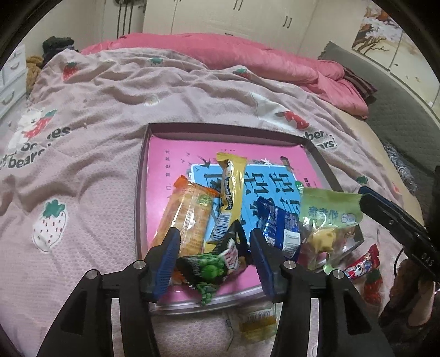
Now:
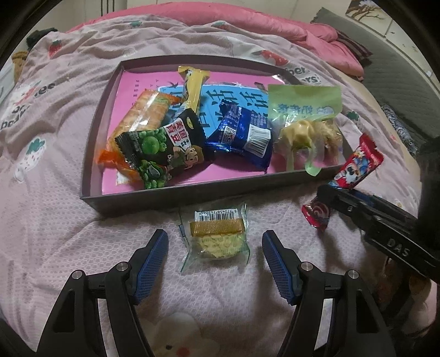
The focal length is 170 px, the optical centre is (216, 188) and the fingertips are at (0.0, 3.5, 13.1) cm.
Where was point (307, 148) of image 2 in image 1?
[328, 253]
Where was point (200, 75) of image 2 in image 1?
[239, 168]
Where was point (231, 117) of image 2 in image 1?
[270, 225]
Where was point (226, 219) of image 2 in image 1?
[264, 317]
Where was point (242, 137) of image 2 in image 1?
[278, 246]
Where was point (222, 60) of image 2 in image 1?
[252, 131]
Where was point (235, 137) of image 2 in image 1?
[273, 247]
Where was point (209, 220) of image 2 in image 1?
[253, 320]
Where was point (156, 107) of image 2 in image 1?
[200, 211]
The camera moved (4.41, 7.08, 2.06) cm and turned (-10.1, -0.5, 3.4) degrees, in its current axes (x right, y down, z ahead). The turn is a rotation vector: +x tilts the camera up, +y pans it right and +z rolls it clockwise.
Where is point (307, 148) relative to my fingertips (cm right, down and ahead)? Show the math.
Match in image 1: (328, 253)
Lens distortion: too large to triangulate
Estimated depth ~ 13.0 cm
Right of the camera ~ 7.9 cm
Down from the camera ~ -3.4 cm
From the fingertips = (right, down, depth) - fingertips = (7.9, -3.4, 13.0) - (0.0, 3.5, 13.1) = (7.9, -6.9, -0.1) cm
Between the fingers? no
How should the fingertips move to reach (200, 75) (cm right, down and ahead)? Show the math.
Match in image 1: (239, 168)
Lens distortion: too large to triangulate
Estimated depth ~ 15.5 cm
Right of the camera ~ -1.8 cm
Down from the camera ~ -12.3 cm
From the fingertips = (right, down, depth) - fingertips = (-1.8, -12.3, 15.5) - (0.0, 3.5, 13.1) = (-1.8, -15.8, 2.4) cm
Between the fingers? no
